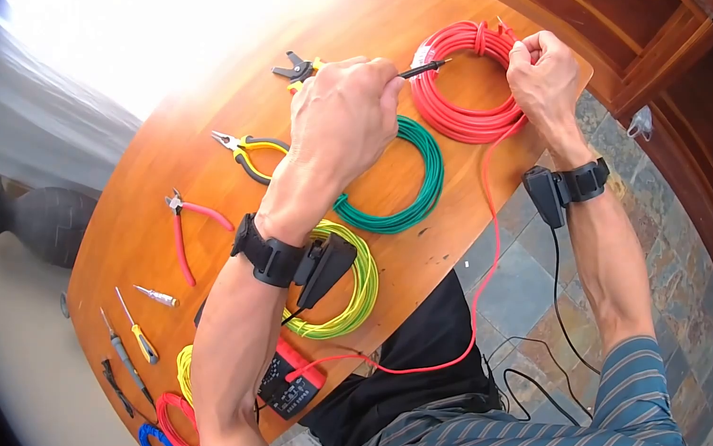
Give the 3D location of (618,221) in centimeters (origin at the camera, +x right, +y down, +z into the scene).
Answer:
(26.5, 0.4, 20.7)

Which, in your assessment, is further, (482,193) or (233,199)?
(233,199)

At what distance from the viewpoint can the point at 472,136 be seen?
1.015ft

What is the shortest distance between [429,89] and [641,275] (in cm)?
33.1

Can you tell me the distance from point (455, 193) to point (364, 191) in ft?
0.352

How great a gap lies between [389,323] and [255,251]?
0.605ft

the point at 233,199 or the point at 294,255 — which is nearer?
the point at 294,255

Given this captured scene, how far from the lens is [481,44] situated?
308 millimetres

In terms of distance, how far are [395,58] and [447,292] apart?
0.438m

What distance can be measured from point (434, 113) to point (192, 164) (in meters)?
0.371

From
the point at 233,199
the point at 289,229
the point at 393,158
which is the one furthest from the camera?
the point at 233,199

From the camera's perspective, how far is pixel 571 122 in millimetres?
217

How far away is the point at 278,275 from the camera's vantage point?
21.2cm

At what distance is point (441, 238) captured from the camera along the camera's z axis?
0.323 metres

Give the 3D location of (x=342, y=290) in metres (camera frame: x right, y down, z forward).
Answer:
(-0.017, 0.078, 0.331)

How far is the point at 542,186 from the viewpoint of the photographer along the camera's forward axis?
25.3 centimetres

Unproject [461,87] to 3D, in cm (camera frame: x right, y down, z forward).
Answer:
(13.7, -18.1, 33.9)

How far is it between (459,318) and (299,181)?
0.457 metres

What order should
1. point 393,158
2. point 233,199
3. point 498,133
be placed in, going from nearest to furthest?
point 498,133
point 393,158
point 233,199

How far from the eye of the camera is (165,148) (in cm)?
42.5

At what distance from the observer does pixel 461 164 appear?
1.064 feet

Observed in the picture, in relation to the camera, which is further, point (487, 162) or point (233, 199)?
point (233, 199)

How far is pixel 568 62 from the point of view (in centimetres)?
20.0
